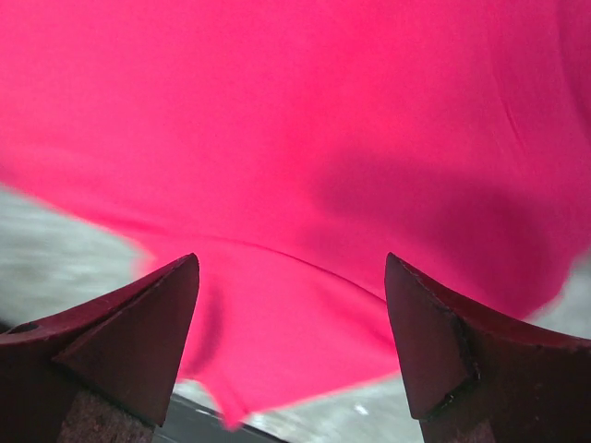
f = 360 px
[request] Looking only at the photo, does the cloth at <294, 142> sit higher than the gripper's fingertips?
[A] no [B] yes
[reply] B
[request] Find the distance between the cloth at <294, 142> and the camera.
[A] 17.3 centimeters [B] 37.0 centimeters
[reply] A
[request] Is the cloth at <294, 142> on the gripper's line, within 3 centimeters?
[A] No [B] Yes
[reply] B
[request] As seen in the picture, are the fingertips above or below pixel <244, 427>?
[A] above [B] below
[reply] A
